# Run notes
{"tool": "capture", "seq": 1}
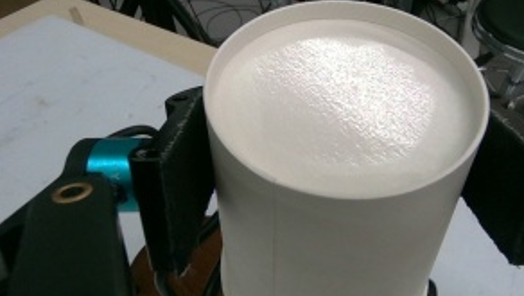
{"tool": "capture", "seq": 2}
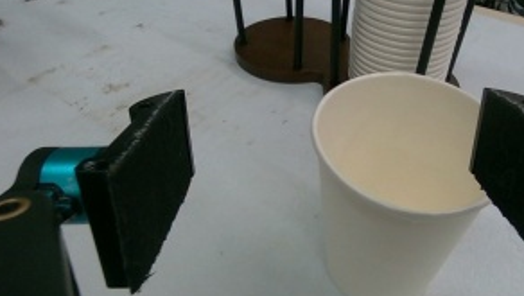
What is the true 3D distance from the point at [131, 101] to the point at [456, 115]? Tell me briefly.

Roughly 24.4 centimeters in a straight line.

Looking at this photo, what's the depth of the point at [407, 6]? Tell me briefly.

Estimated at 22.8 centimeters.

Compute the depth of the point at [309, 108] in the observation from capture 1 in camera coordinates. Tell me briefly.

Around 8.5 centimeters.

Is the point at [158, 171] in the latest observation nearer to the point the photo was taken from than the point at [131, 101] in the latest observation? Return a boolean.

True

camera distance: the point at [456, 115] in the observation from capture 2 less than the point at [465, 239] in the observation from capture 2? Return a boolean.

True

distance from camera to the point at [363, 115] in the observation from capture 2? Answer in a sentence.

I'd say 17.2 centimeters.

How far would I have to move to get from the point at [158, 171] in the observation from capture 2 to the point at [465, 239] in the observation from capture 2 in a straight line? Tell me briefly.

Around 18.3 centimeters, point to point.

